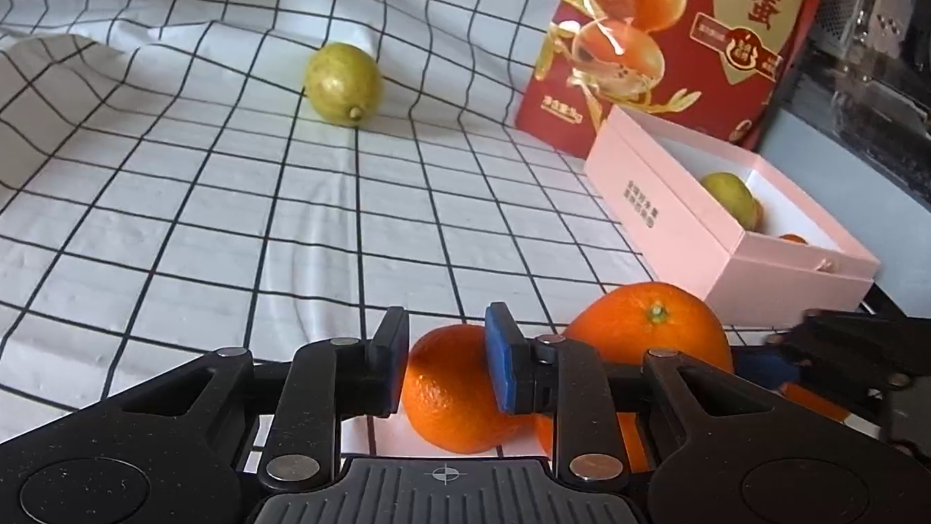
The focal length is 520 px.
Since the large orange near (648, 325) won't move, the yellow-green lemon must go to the right in the image to meet it.
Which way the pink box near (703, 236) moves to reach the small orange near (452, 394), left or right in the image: left.
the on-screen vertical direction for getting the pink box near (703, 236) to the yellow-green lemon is up
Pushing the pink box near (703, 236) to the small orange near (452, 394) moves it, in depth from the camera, closer
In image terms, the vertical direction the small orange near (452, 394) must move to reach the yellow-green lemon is up.
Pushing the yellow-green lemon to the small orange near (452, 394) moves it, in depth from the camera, closer
